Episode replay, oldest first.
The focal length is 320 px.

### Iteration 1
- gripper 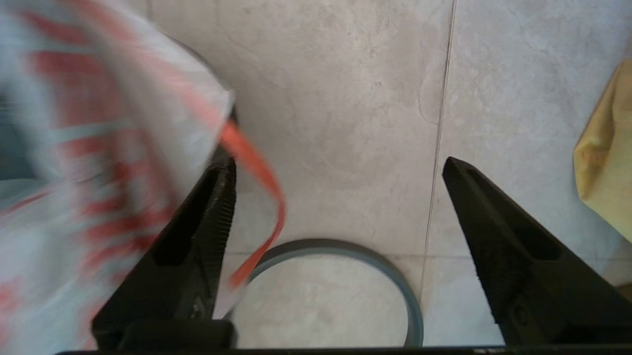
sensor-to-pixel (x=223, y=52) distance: 321 mm.
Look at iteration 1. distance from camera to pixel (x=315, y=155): 348 mm.

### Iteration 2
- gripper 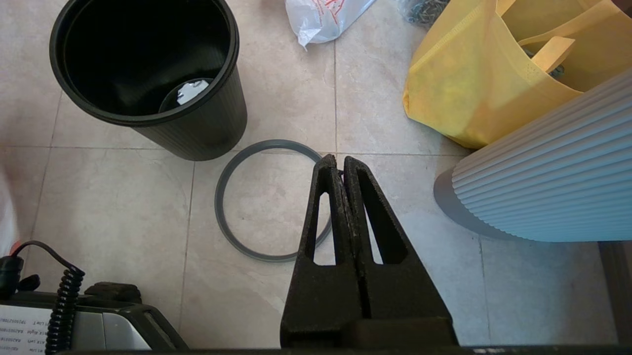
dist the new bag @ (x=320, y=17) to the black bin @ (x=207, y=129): 352 mm.
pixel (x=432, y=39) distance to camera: 612 mm.
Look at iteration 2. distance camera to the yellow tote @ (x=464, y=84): 569 mm.
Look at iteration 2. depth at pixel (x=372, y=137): 708 mm.
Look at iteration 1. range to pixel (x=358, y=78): 325 mm.
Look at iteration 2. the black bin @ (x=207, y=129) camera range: 519 mm.
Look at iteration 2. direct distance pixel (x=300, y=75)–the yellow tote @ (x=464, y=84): 349 mm.
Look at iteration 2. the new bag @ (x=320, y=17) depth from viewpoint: 667 mm.
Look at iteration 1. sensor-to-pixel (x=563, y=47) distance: 317 mm.
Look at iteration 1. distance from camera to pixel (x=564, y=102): 333 mm.
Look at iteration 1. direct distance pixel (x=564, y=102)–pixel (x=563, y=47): 56 mm.
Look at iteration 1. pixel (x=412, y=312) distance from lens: 399 mm.
